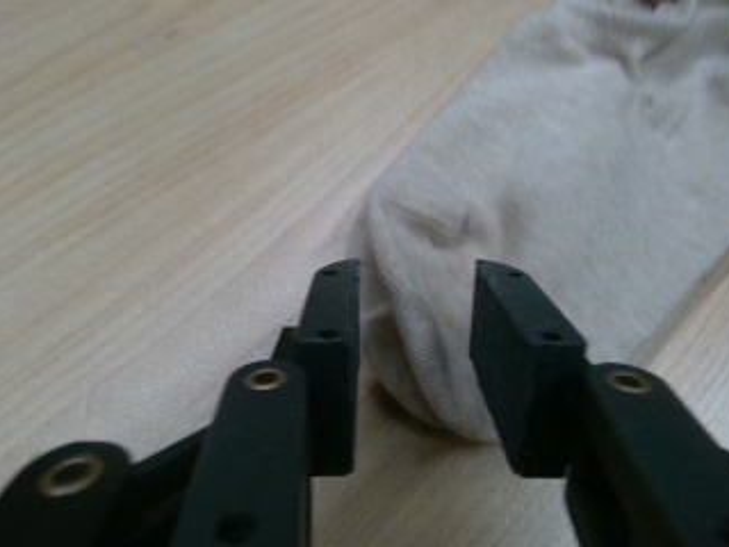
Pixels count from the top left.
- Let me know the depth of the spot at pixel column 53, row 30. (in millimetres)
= 179
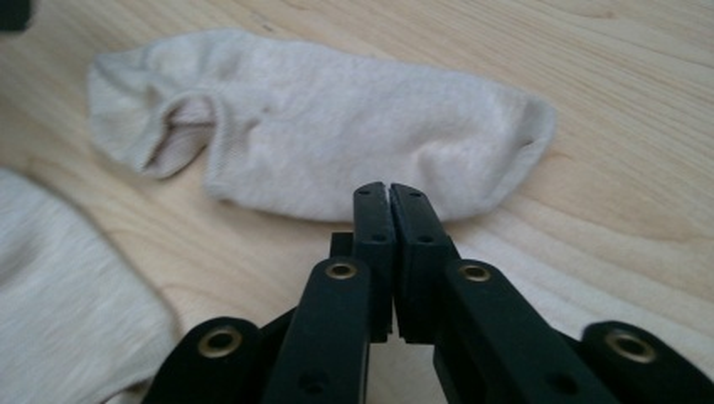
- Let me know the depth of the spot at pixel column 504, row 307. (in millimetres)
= 62
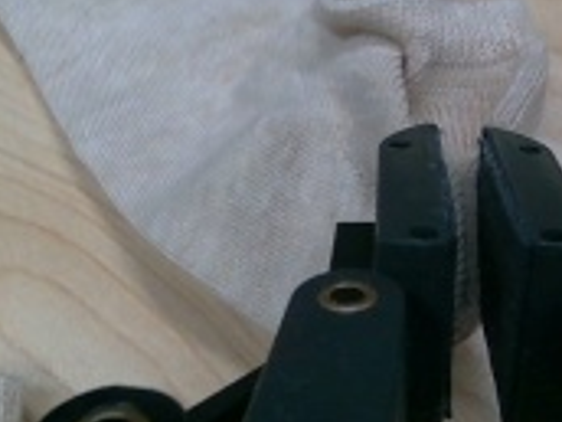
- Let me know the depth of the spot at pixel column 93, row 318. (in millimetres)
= 127
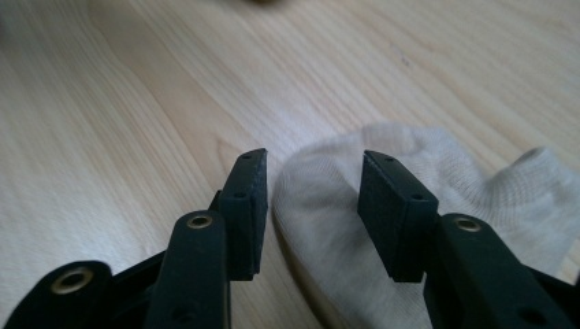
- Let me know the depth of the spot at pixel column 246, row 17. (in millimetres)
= 163
